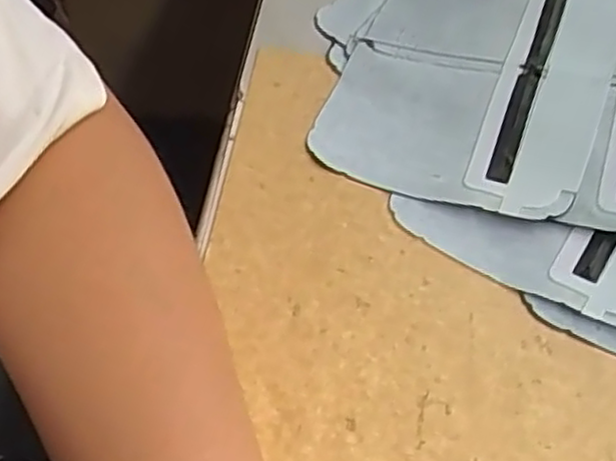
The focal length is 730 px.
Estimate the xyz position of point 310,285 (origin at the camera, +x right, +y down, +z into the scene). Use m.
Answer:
(0.001, 0.023, 0.304)

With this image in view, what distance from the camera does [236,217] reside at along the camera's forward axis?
1.073 feet

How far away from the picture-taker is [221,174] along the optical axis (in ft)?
1.116

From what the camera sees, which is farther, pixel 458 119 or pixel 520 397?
pixel 458 119

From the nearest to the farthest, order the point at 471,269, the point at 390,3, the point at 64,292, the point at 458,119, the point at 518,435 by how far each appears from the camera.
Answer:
1. the point at 64,292
2. the point at 518,435
3. the point at 471,269
4. the point at 458,119
5. the point at 390,3

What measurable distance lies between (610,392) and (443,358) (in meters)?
0.066

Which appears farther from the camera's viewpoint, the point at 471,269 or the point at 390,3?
the point at 390,3

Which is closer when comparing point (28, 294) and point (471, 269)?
point (28, 294)

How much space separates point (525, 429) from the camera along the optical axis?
0.870 feet

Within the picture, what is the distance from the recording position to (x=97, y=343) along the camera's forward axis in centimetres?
22.6

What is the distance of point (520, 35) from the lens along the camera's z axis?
38.3 centimetres

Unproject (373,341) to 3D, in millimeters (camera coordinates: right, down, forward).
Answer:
(26, 44, 287)

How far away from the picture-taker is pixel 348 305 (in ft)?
0.983

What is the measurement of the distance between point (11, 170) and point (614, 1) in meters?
0.313

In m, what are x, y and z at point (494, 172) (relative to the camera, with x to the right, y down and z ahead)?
(0.086, -0.027, 0.337)

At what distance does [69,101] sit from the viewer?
268mm

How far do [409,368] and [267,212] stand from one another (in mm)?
97

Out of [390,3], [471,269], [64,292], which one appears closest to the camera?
[64,292]

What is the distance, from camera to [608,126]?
1.128 feet

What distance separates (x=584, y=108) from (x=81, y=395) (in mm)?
260

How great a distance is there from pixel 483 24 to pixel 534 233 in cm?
13.5

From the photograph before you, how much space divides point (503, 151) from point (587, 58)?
7.0cm

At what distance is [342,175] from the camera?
344 mm
